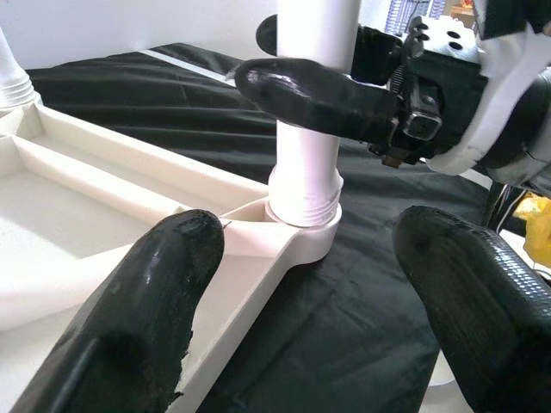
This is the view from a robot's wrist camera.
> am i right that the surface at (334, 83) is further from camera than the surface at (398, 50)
no
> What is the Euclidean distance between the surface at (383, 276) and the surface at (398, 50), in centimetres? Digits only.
15.2
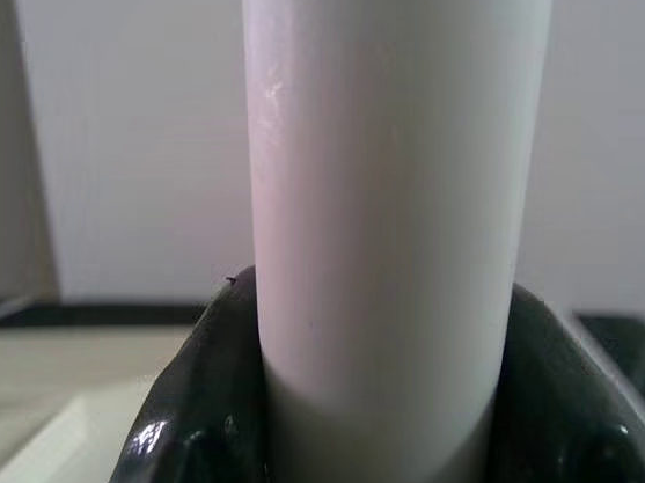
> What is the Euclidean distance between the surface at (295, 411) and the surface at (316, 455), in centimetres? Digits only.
0.7
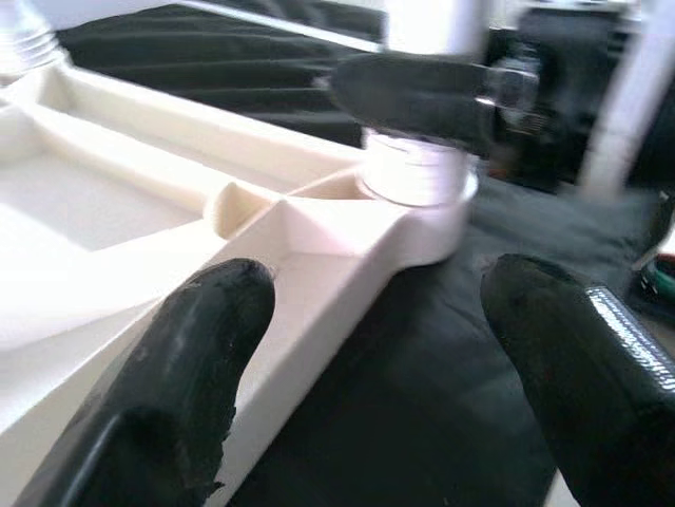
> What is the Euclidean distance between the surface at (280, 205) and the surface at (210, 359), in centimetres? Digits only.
13.4
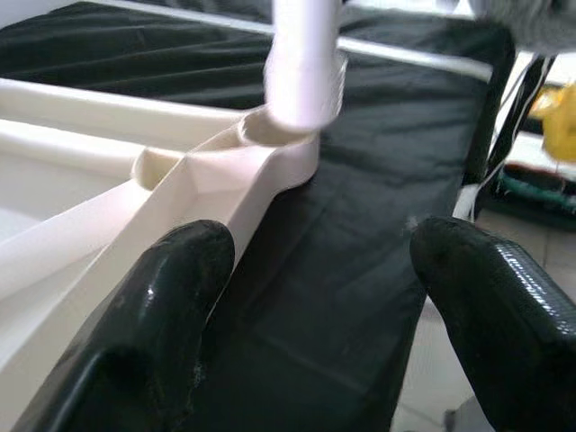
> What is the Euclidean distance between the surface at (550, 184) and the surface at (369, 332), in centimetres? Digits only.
99.1
